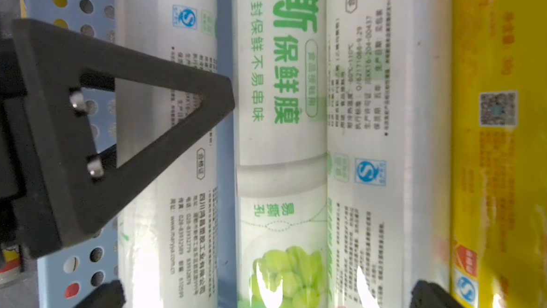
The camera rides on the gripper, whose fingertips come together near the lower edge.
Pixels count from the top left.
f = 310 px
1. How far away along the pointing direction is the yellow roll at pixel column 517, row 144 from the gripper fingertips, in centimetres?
2.3
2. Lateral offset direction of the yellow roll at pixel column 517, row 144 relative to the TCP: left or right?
right
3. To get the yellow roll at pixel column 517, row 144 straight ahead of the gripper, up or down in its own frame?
up
